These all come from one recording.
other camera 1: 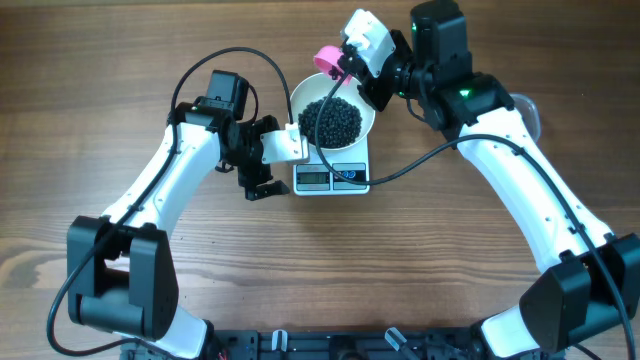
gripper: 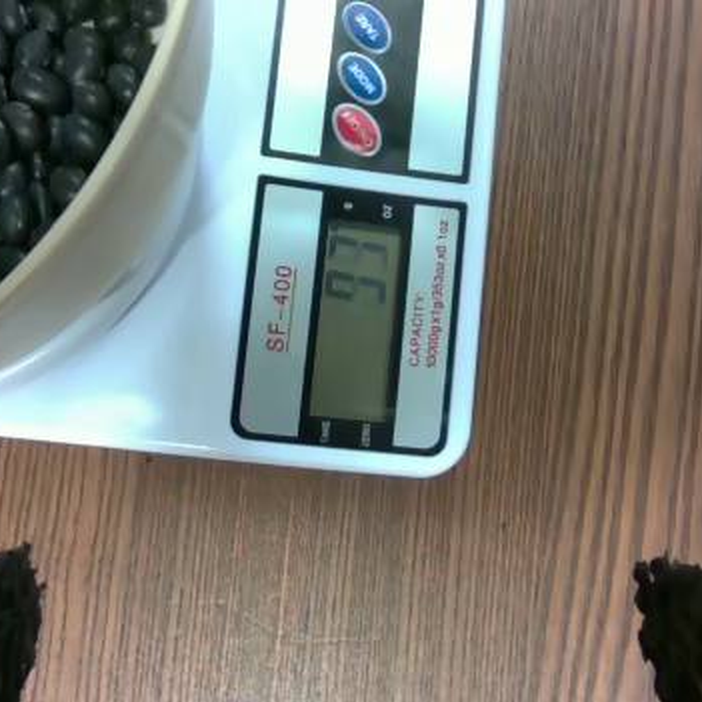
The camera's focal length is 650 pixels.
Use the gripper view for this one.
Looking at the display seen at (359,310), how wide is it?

Width-wise, the display seen at (359,310) comes in at 20 millimetres.

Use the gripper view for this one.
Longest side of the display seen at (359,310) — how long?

At full length, the display seen at (359,310) measures close to 51 millimetres.

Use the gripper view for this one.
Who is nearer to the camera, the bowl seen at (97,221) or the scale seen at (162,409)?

Of the bowl seen at (97,221) and the scale seen at (162,409), the shallower in depth is the bowl.

